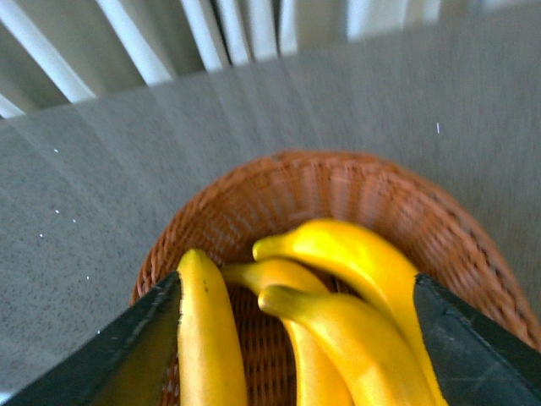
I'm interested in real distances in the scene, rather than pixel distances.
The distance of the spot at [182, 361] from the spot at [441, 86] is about 38cm.
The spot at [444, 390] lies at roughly 9cm from the camera.
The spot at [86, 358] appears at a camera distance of 6cm.
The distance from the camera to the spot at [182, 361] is 20cm.
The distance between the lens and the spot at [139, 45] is 47cm.
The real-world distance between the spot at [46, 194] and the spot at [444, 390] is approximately 48cm.
